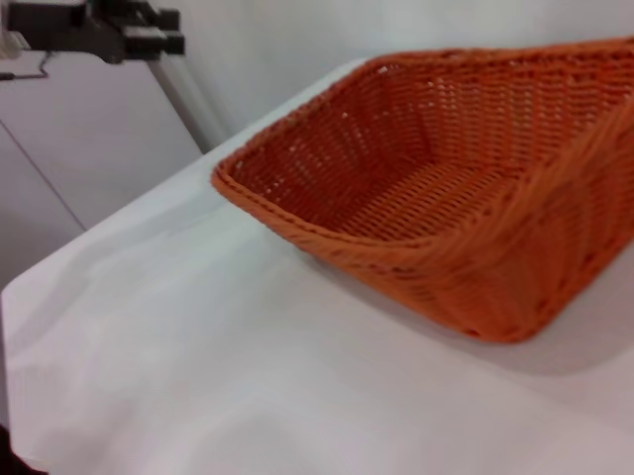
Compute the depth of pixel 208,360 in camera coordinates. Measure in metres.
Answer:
0.430 metres
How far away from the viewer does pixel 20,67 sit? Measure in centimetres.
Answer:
144.7 centimetres
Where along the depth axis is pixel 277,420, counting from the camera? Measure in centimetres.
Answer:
34.7 centimetres
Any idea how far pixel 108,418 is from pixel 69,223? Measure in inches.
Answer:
53.2 inches
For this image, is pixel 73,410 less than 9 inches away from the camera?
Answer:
No
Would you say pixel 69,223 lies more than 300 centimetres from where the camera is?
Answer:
No
